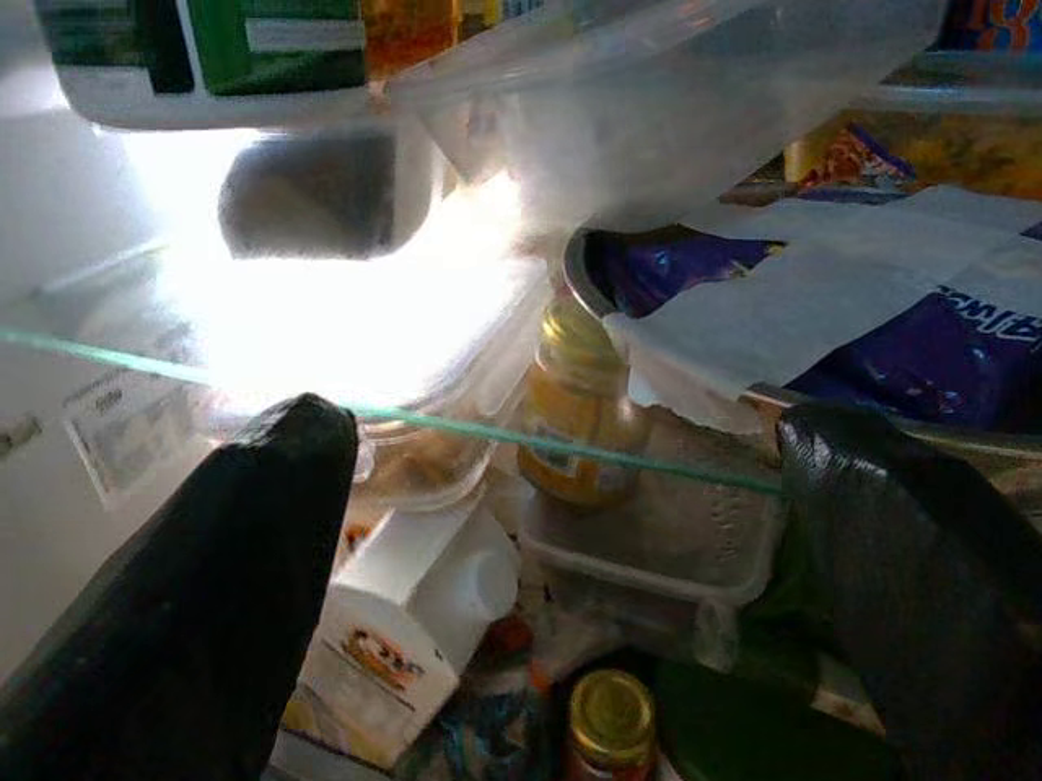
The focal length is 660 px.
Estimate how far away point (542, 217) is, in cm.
20.0
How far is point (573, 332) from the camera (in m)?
0.291
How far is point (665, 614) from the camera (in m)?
0.283
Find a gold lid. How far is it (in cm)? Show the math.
Location: (612, 706)
Edge pixels: (570, 719), (653, 719)
Span in the image = 653 - 570 = 83 px
Physical span ≈ 3.4 cm
Depth = focal length * physical span / span in the image = 660 * 3.4 / 83 = 27.0 cm
